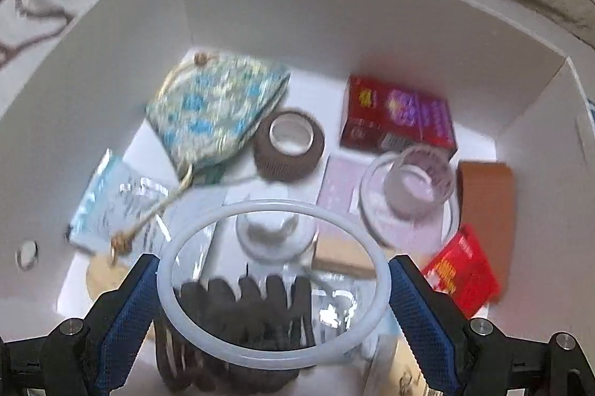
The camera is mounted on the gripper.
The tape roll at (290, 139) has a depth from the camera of 21.4 cm.
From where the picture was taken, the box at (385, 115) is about 22.4 cm away.
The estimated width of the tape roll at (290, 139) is 4.6 cm.
